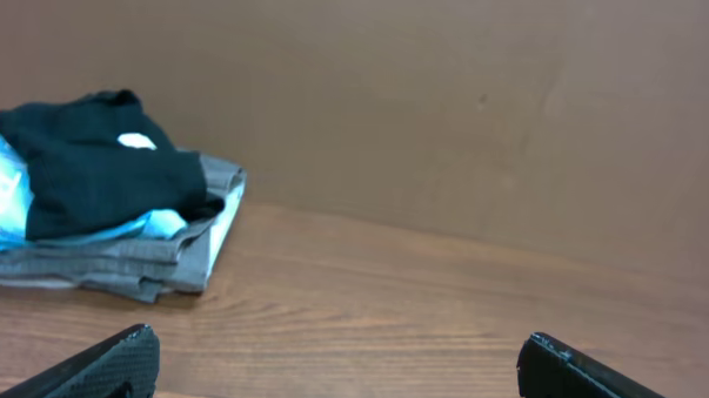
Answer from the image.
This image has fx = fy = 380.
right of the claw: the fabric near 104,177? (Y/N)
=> N
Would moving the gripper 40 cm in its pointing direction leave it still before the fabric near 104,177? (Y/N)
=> N
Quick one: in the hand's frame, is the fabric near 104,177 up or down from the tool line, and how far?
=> 4.8 cm down
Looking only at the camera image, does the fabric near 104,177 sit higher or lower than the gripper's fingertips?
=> higher
